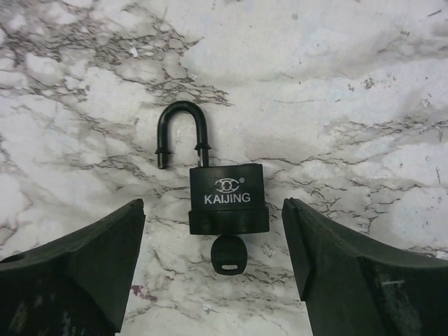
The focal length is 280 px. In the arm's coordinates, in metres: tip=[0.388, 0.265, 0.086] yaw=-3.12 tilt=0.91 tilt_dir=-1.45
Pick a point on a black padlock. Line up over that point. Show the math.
Black padlock: at (229, 206)
Where the gripper would land: (225, 200)
Gap right in the image ≈ 0.002 m
Gap up in the image ≈ -0.005 m
Image right, in the arm's axes = (cos(yaw), sin(yaw)) = (cos(-3.12), sin(-3.12)) = (-1.000, -0.022)
Image up, in the arm's axes = (-sin(yaw), cos(yaw)) = (0.022, -1.000)
Move = gap right × image right + gap up × image up = 0.002 × (-1.000, -0.022) + (-0.005) × (0.022, -1.000) = (-0.002, 0.005) m
New position = tip + move = (0.388, 0.265) + (-0.002, 0.005) = (0.386, 0.270) m
Distance to move = √((-0.002)² + 0.005²) = 0.005 m
Lined up before the move (within 0.02 m)? 0.005 < 0.02, so yes
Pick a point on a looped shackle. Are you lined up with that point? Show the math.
Looped shackle: at (190, 108)
Where the gripper would land: (225, 200)
Gap right in the image ≈ -0.029 m
Gap up in the image ≈ 0.069 m
Image right, in the arm's axes = (cos(yaw), sin(yaw)) = (cos(-3.12), sin(-3.12)) = (-1.000, -0.022)
Image up, in the arm's axes = (-sin(yaw), cos(yaw)) = (0.022, -1.000)
Move = gap right × image right + gap up × image up = -0.029 × (-1.000, -0.022) + 0.069 × (0.022, -1.000) = (0.031, -0.068) m
New position = tip + move = (0.388, 0.265) + (0.031, -0.068) = (0.419, 0.197) m
Distance to move = √(0.031² + (-0.068)²) = 0.075 m
Lined up (within 0.02 m)? 0.075 ≥ 0.02, so no
